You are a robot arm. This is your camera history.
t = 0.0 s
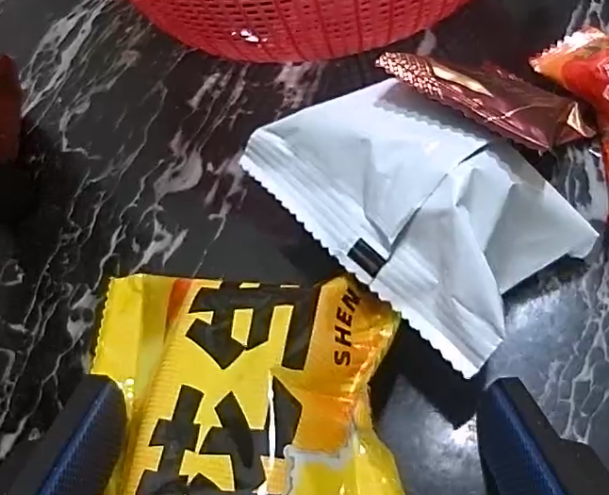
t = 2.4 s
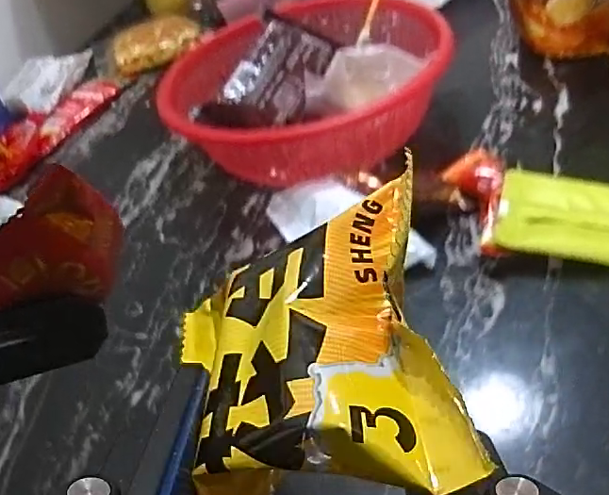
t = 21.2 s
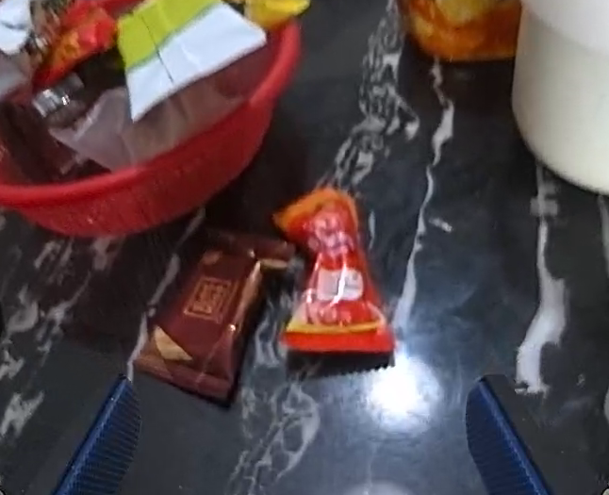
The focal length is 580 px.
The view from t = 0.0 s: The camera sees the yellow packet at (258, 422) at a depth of 10.1 cm.
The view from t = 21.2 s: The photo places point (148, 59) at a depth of 20.7 cm.
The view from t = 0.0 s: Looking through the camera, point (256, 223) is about 16.1 cm away.
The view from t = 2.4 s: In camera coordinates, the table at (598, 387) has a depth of 20.4 cm.
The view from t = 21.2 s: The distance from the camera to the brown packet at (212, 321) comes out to 21.0 cm.
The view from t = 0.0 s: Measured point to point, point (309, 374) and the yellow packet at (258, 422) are 1.3 cm apart.
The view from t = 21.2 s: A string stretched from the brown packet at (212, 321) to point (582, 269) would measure 14.7 cm.
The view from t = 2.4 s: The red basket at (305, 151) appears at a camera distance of 28.2 cm.
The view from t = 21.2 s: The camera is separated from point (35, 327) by 23.2 cm.
